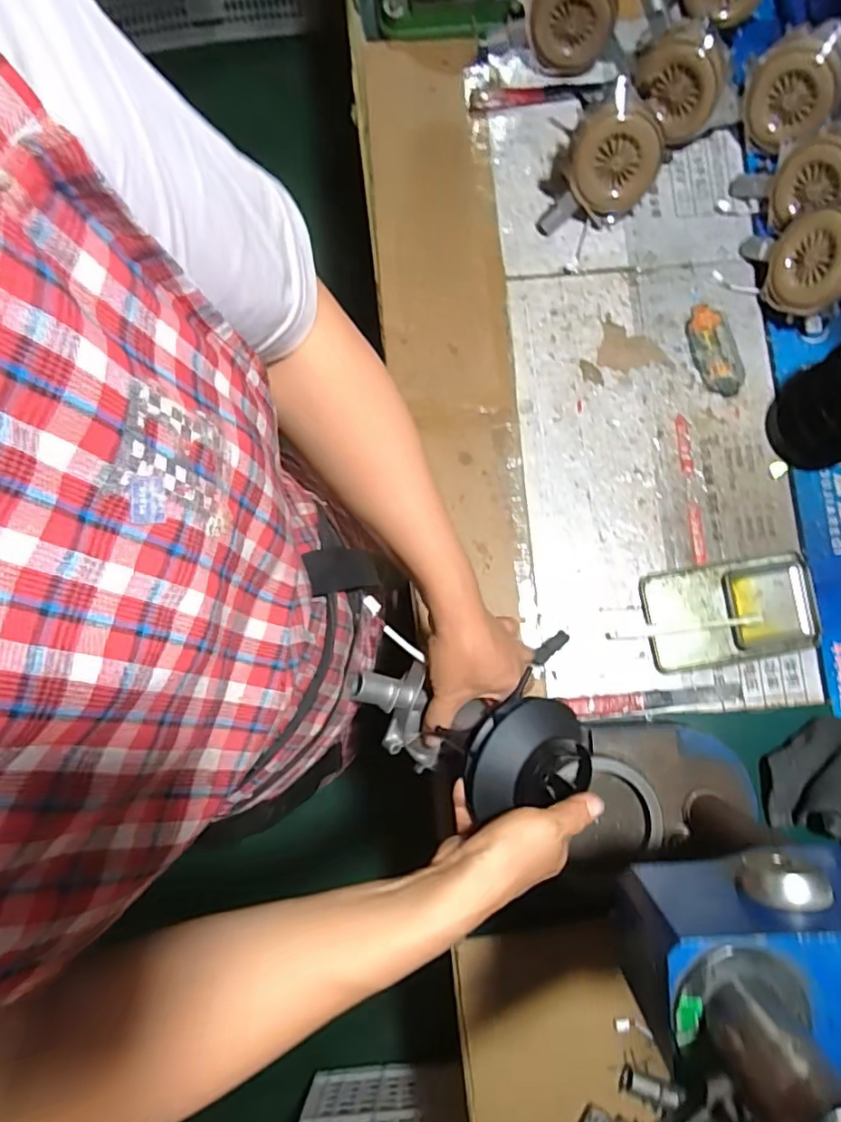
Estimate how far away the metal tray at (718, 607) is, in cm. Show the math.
Opposite edges: (646, 630), (813, 603)
Real size ≈ 19.9 cm
Apparent size = sqrt((813 - 646)^2 + (630 - 603)^2) = 169 px
Focal length ≈ 560 px
Depth = focal length * real size / apparent size = 560 * 19.9 / 169 = 65.9 cm
